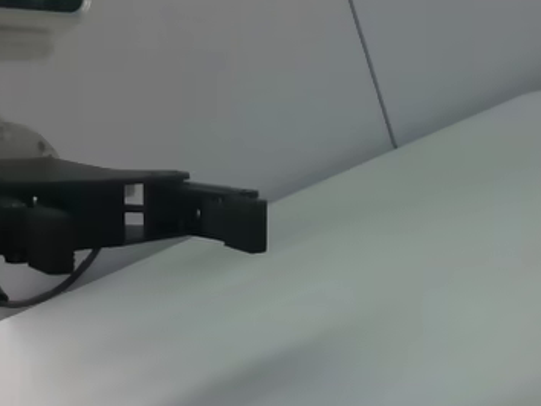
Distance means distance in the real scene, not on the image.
The direct distance between the spot at pixel <217, 319> and the spot at pixel <259, 351> works out to 8 cm.
Measured from the camera, the spot at pixel <266, 336> is 61 cm away.
The distance from the camera to the spot at pixel <127, 283> is 81 cm.
In this image, the depth of the spot at pixel <275, 142> is roughly 88 cm.
The segment joining the spot at pixel <190, 5> and the spot at pixel <307, 110> has a length of 15 cm.
The spot at pixel <259, 351> lies at roughly 59 cm from the camera.
How much farther the spot at pixel <307, 110> is than the spot at pixel <217, 319> from the camera: 22 cm.
